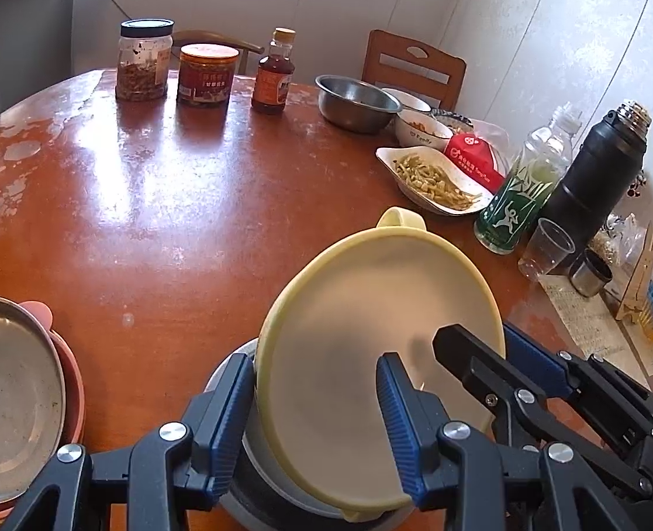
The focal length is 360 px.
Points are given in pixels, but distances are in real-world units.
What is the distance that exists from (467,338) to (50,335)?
0.808 feet

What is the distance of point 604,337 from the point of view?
0.415m

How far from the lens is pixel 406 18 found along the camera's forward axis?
1230 mm

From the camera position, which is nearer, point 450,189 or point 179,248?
point 179,248

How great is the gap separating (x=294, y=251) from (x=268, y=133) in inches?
10.24

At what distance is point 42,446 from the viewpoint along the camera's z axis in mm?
144

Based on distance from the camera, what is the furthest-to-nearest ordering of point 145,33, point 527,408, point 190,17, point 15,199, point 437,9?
point 437,9 → point 190,17 → point 145,33 → point 15,199 → point 527,408

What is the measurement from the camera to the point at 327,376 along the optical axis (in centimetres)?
13.8

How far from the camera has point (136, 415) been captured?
0.203 metres

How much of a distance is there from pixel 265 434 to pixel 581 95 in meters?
1.111

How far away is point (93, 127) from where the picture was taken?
1.393ft

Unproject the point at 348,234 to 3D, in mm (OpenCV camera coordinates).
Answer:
(25, -35, 404)

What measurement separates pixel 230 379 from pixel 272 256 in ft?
0.817

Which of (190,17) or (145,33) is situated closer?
(145,33)

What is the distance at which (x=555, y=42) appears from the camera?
30.82 inches

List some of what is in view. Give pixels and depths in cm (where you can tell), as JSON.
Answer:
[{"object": "green bottle", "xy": [521, 194], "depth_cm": 40.7}, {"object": "steel bowl", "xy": [281, 516], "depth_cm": 15.3}, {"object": "pink plate", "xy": [75, 387], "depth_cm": 16.9}, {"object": "pale yellow bowl", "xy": [369, 364]}, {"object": "plastic cup", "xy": [547, 250], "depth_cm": 40.9}, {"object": "round wooden table", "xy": [135, 211], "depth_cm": 33.2}]

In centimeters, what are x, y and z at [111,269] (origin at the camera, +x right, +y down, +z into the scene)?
(-19.0, 0.3, 27.7)

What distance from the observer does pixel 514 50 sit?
949 millimetres
